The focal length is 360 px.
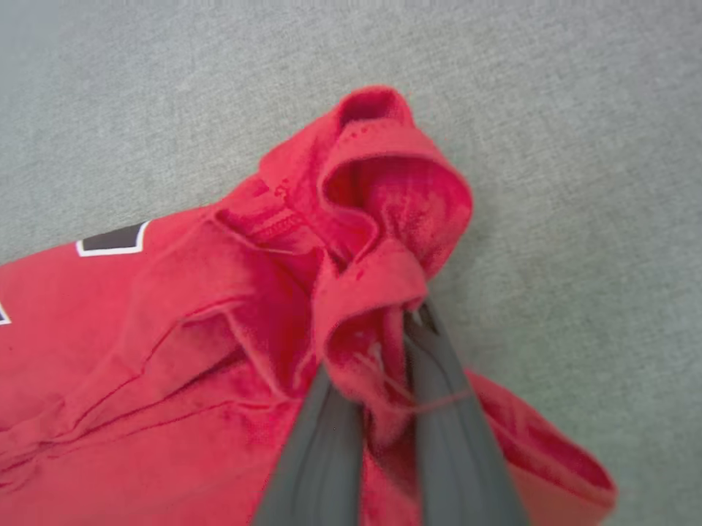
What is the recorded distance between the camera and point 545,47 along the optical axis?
5.03 inches

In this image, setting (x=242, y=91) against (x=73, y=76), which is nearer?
(x=242, y=91)

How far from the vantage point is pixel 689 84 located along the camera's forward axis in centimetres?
10.9

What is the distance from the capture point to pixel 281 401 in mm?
126

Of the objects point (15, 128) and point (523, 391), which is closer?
point (523, 391)

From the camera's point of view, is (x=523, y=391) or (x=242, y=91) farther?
(x=242, y=91)

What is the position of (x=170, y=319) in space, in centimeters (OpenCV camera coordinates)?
(-6.3, 2.0, 13.1)

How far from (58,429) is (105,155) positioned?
0.413ft

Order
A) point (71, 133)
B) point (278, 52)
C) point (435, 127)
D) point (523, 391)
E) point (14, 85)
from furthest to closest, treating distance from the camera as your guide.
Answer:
point (14, 85) → point (71, 133) → point (278, 52) → point (435, 127) → point (523, 391)

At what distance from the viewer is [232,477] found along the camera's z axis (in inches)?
5.07

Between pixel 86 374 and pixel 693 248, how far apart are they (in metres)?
0.227

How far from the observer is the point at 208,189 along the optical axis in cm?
16.0

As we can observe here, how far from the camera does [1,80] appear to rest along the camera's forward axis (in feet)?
0.811

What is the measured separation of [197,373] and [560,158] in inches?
5.96

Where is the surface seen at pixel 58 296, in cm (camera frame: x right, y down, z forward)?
(-12.5, 1.5, 16.1)

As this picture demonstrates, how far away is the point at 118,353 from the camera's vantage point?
0.463ft

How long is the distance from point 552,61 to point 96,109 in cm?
22.3

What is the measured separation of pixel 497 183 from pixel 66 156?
217mm

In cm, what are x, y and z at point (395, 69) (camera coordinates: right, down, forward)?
(1.9, -8.0, 14.5)

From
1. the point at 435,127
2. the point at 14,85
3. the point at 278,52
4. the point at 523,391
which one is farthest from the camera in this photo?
the point at 14,85

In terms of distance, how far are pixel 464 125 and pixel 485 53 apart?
0.106ft

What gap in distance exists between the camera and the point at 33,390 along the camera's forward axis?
0.518 ft

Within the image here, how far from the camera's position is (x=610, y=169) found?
0.113 meters
